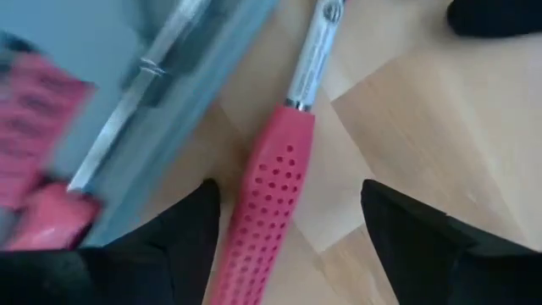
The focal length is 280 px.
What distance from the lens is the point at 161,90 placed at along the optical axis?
4.10 inches

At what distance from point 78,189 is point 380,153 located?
124 millimetres

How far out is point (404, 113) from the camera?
0.12 meters

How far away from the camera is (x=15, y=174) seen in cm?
10.2

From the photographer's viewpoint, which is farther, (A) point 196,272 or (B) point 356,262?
(B) point 356,262

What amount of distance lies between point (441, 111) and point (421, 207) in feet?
0.18

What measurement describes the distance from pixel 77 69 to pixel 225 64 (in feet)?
0.18

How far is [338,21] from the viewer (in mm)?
106

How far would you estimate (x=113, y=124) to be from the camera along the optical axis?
0.10 meters

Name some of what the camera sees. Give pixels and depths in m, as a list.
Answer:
- bright metal shaft [312, 59]: 0.107 m

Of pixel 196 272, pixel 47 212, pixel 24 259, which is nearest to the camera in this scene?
pixel 24 259

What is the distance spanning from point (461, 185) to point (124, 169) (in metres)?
0.15

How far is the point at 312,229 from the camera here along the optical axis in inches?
4.78

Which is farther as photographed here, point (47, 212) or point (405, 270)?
point (47, 212)

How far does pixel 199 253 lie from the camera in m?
0.08

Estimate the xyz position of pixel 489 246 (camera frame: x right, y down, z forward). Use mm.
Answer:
(50, 22, 63)

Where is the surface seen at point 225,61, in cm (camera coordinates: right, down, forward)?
(-1.7, -3.5, 10.5)

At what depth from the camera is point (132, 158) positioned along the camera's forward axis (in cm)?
10.7
